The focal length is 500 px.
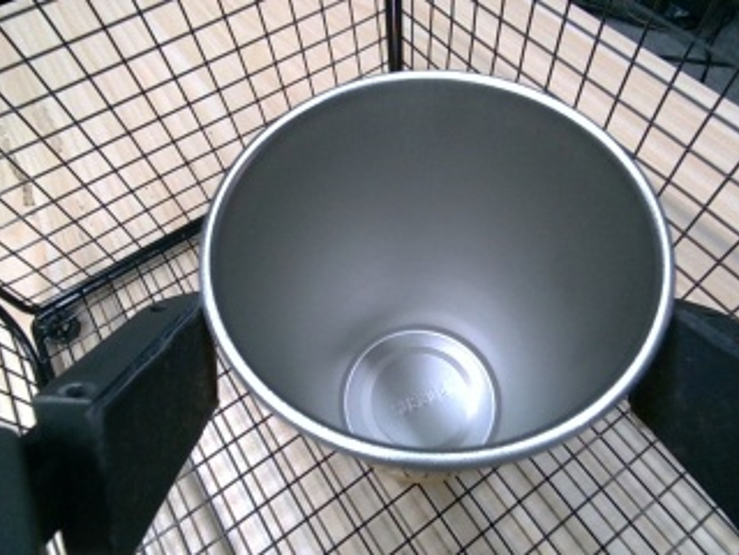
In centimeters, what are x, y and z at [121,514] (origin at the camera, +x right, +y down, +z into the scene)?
(-3.1, 3.0, 6.2)

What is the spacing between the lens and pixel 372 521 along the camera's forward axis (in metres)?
0.17

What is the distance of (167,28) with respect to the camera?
1.088ft

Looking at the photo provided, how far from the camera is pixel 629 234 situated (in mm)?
100

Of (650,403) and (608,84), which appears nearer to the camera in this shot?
(650,403)

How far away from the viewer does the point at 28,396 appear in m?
0.21

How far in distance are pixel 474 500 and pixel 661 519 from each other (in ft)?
0.21

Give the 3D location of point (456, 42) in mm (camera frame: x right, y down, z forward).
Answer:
(52, -140, 297)

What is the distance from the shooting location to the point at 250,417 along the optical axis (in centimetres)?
19.5

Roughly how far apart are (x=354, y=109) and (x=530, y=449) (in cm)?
7.0

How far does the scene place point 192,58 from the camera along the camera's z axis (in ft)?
1.03

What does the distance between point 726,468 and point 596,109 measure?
234mm

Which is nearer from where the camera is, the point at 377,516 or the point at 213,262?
the point at 213,262

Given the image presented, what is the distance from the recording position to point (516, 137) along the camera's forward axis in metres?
0.11

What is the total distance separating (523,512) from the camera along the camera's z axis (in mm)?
173

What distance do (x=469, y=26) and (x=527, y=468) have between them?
0.25 meters

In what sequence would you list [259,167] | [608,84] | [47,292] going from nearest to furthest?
[259,167] < [47,292] < [608,84]

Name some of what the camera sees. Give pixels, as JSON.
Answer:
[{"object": "cup", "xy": [439, 264]}]
